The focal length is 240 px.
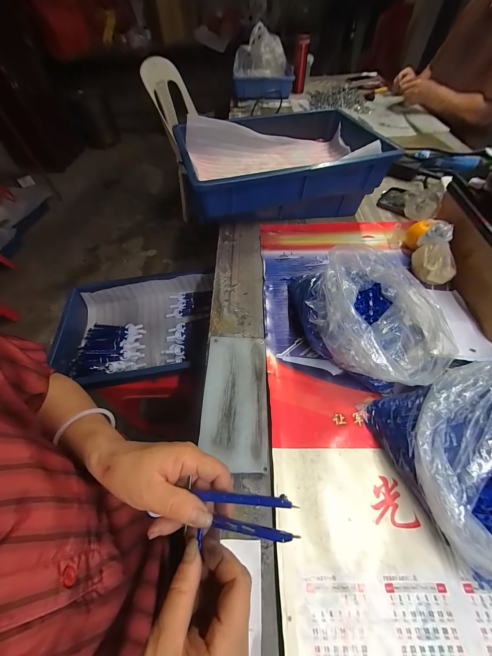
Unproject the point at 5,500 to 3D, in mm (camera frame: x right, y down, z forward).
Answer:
(-170, 122, 167)

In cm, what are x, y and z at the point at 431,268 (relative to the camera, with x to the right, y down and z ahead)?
(35.1, -11.3, 44.8)

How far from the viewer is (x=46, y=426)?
0.265m

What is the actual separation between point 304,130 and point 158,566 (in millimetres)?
913

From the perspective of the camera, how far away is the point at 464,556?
22.8 centimetres

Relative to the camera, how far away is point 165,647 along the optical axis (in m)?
0.149

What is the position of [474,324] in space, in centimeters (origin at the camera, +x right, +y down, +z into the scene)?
(39.9, -0.5, 41.3)

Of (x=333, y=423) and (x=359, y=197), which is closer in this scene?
(x=333, y=423)

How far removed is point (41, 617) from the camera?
162 mm

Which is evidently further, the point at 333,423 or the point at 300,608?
the point at 333,423

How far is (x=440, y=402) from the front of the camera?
27.9cm

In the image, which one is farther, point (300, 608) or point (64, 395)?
point (64, 395)

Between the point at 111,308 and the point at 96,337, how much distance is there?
0.097 m

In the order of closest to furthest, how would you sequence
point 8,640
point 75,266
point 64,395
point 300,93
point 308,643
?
1. point 8,640
2. point 308,643
3. point 64,395
4. point 300,93
5. point 75,266

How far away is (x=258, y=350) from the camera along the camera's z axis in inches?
15.31

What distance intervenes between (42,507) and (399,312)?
47.1 centimetres

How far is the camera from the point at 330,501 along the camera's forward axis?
0.286 meters

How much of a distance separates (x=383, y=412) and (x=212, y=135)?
687 mm

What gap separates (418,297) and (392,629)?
37.6cm

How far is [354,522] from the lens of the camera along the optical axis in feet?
0.901

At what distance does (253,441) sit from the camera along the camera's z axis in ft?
1.033

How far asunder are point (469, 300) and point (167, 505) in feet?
1.862

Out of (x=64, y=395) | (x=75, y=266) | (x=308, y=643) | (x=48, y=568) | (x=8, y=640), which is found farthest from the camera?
(x=75, y=266)
